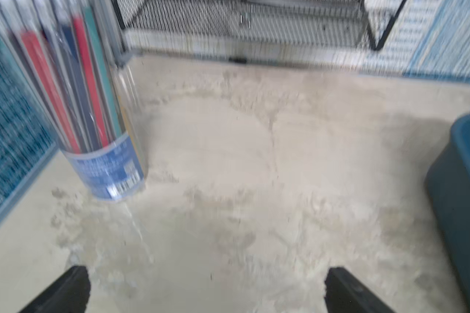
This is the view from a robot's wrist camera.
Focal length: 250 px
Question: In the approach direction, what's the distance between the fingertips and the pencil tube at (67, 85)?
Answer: 9.3 cm in the pointing direction.

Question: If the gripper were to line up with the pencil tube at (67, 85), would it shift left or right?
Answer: Left for the pencil tube at (67, 85).

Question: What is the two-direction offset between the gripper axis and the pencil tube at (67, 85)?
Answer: Move 9.3 cm left and 4.6 cm up.

